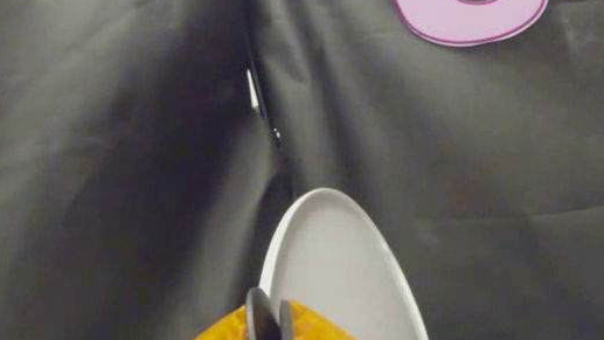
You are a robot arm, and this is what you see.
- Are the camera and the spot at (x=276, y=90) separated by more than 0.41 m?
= Yes
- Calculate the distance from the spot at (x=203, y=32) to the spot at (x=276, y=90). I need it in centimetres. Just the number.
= 17
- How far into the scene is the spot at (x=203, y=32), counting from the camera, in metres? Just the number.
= 0.51
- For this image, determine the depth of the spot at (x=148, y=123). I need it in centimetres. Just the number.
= 41
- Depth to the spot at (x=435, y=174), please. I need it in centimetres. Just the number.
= 55
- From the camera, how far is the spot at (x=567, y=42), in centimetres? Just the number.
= 42
